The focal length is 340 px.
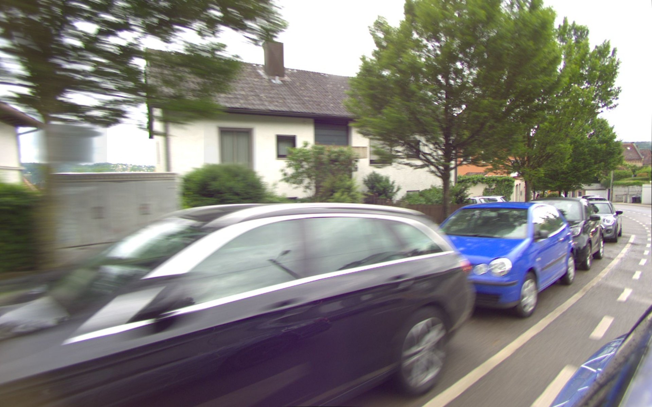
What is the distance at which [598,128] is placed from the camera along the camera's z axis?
30.8 m

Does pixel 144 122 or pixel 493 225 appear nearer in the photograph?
pixel 144 122

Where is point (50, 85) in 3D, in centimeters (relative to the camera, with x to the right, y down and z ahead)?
(-271, -109, 336)

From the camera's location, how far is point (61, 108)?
4086 millimetres

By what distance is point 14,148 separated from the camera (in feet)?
51.6

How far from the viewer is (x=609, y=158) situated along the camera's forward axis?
3010cm

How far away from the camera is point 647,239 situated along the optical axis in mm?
11951

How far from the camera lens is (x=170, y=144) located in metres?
12.6

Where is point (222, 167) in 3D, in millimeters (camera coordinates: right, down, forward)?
(-2550, -798, 8686)

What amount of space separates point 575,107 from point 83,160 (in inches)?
547

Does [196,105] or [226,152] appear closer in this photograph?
[196,105]

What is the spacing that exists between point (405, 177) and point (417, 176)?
0.85m

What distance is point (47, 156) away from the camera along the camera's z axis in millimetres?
3400

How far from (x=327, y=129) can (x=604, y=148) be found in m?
27.8

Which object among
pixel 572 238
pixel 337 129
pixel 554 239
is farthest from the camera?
pixel 337 129

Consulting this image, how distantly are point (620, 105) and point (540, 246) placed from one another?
39.3 ft

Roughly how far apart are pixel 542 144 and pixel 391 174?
6.85 m

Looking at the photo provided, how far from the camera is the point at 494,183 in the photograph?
2691 cm

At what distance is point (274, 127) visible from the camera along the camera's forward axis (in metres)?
14.5

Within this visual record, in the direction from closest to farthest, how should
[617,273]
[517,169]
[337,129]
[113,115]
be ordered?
1. [113,115]
2. [617,273]
3. [517,169]
4. [337,129]

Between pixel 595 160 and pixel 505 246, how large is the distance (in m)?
33.3

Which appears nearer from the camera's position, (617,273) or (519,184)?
(617,273)

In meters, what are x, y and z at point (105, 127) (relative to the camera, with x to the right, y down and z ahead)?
(-2.73, -0.88, 4.26)
